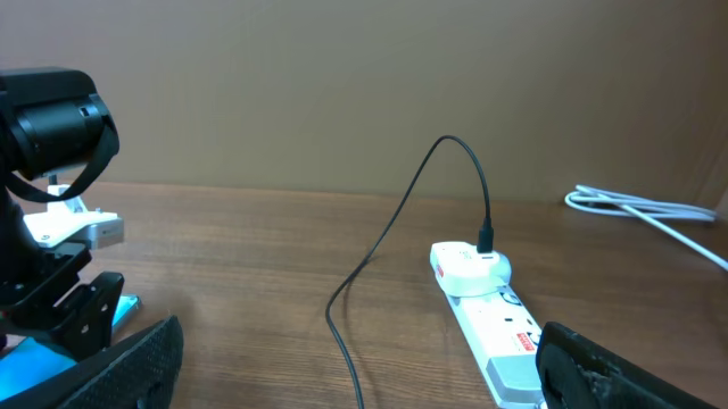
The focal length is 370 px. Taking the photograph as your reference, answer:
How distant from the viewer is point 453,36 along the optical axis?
53.7cm

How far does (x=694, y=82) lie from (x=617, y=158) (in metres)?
0.141

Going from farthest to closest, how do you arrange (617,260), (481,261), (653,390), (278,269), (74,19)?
(74,19)
(617,260)
(278,269)
(481,261)
(653,390)

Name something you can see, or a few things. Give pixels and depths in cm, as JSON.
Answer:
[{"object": "plain matte tan wall", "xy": [341, 80], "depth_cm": 57.5}]

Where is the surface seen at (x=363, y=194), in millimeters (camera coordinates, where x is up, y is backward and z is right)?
(15, -646, 5)

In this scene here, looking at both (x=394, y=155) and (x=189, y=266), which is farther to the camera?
(x=394, y=155)

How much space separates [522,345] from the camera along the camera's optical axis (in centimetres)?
30.6

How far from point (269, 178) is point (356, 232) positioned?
8.75 inches

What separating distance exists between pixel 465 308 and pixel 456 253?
59 mm

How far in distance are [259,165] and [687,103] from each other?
0.685 m

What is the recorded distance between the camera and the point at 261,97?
1.955ft

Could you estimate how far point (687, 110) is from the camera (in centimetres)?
56.0

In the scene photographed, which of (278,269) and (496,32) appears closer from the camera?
(278,269)

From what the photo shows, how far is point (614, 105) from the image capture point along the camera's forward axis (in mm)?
563

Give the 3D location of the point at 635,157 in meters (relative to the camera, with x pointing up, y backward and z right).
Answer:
(0.075, -0.596, 0.448)

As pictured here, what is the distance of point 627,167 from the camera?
23.81 inches

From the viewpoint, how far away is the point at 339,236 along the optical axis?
51.3 cm

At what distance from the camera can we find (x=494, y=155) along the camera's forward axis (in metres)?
0.612
